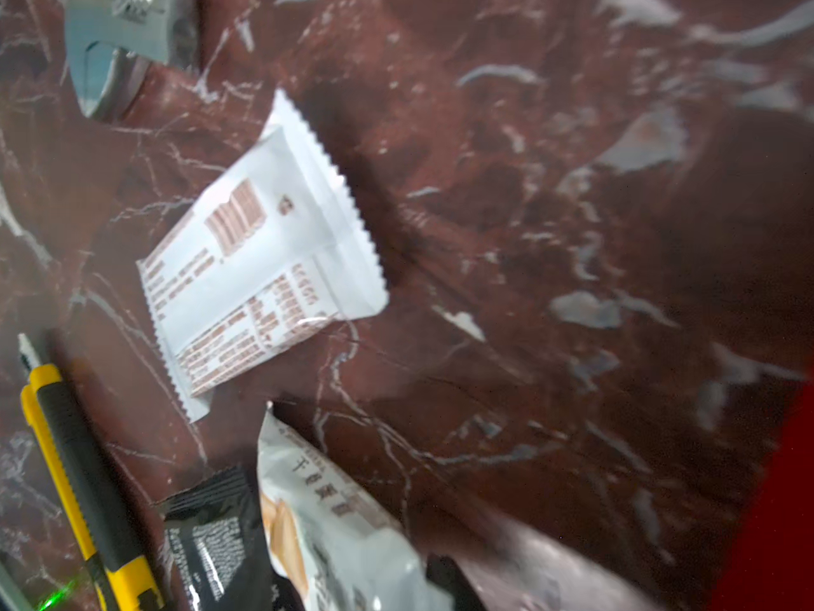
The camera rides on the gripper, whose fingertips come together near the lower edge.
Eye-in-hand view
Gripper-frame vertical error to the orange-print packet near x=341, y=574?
Up 0.9 centimetres.
